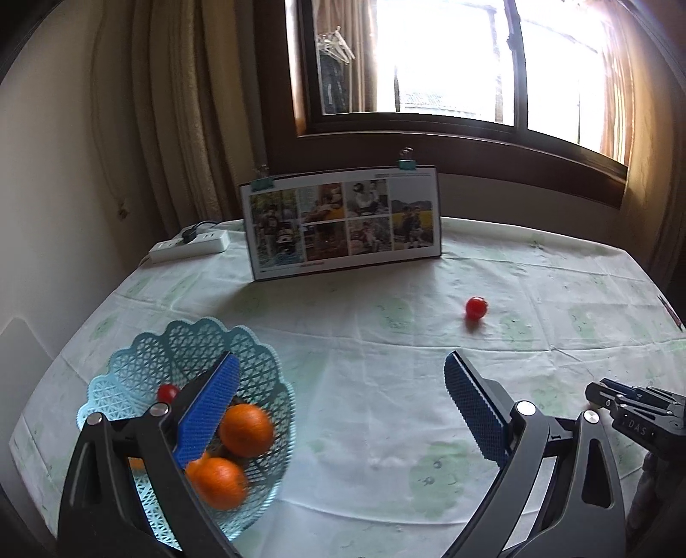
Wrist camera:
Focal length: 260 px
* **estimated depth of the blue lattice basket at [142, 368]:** 204 mm.
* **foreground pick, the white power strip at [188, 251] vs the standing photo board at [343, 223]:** The standing photo board.
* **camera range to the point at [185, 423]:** 61 mm.
